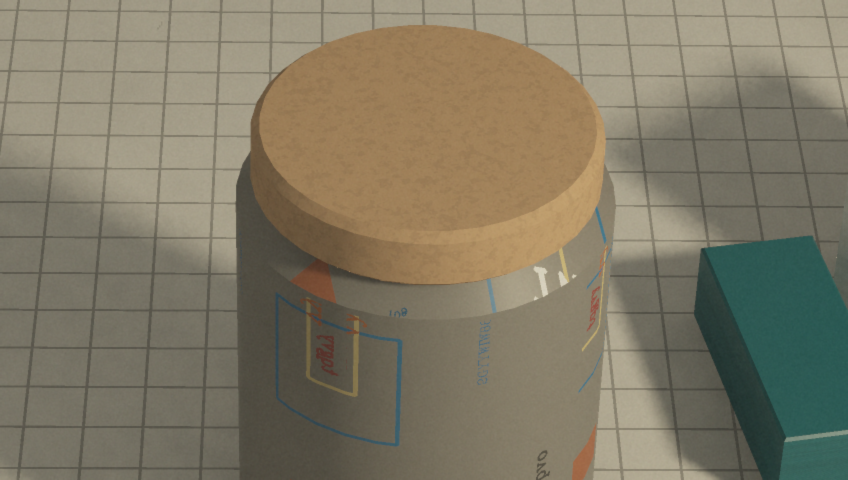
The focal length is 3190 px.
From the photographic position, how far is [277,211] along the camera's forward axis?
686 millimetres

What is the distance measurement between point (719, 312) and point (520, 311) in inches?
5.30

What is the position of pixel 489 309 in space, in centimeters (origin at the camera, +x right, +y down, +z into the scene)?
(1.4, 1.5, 68.0)

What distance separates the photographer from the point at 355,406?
69.8 centimetres

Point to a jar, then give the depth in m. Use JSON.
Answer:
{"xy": [422, 264], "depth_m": 0.673}

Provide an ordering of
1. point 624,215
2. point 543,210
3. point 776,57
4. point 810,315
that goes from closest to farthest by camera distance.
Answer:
point 543,210
point 810,315
point 624,215
point 776,57

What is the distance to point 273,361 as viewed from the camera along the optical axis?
0.707 metres

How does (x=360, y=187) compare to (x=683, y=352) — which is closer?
(x=360, y=187)

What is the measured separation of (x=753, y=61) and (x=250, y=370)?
0.253m

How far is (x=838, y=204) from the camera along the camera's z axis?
34.26 inches

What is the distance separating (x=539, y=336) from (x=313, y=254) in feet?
0.173

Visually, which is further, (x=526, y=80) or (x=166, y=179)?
(x=166, y=179)

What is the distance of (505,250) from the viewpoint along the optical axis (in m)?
0.675

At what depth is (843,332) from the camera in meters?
0.793

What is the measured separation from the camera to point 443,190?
2.232 feet

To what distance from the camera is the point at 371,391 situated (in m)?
0.693

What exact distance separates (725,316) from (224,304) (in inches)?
5.17

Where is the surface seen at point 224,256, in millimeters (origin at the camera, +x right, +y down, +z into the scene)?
(-53, 4, 846)
